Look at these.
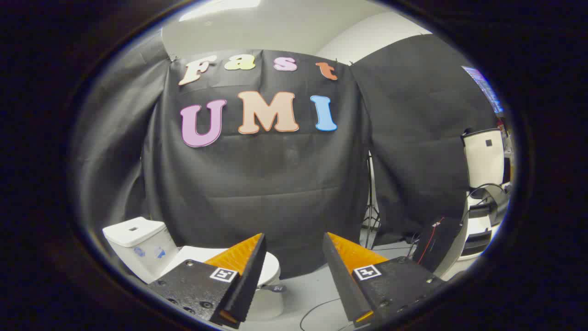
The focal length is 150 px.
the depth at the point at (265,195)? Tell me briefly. Its depth is about 71.8 centimeters.
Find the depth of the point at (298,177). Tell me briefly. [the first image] Depth: 79.1 centimeters.
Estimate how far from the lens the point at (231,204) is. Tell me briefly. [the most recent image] The depth is 65.8 centimeters.
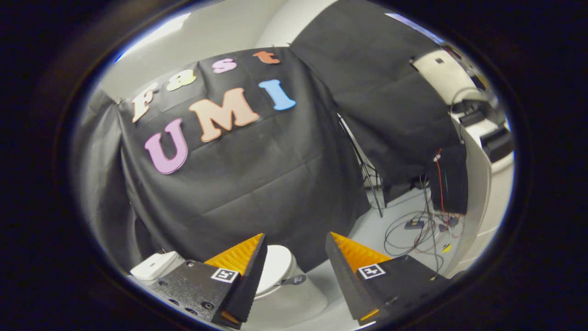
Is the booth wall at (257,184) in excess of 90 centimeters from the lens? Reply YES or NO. NO
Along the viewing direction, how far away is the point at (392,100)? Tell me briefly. About 70.6 centimeters.
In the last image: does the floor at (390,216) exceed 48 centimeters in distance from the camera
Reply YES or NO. YES
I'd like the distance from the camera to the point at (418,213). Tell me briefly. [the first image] About 73.4 centimeters.
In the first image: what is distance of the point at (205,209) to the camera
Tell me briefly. 61.1 centimeters.
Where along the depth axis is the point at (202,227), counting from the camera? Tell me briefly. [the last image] Close to 56.4 centimeters.
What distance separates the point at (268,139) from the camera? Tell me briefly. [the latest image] Around 76.4 centimeters.
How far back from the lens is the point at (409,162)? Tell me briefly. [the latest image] I'd say 83.7 centimeters.
